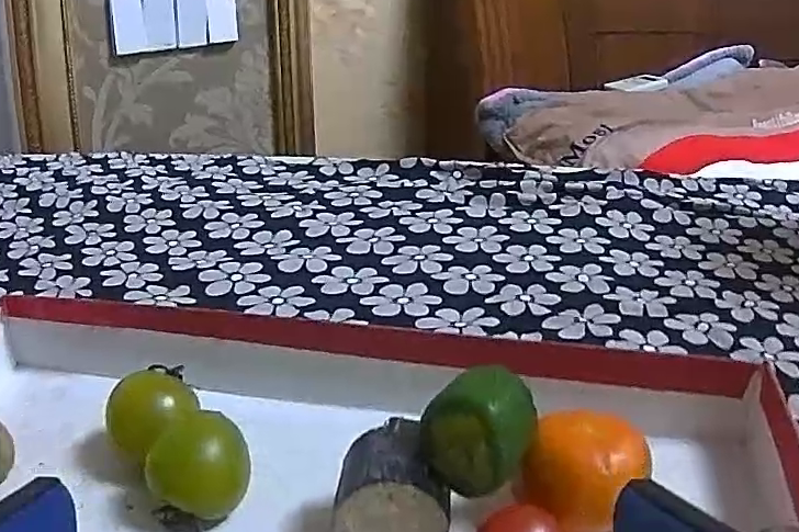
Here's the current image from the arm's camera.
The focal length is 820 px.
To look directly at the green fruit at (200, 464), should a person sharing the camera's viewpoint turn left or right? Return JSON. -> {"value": "left"}
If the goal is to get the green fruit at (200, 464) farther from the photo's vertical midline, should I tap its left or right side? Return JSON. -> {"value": "right"}
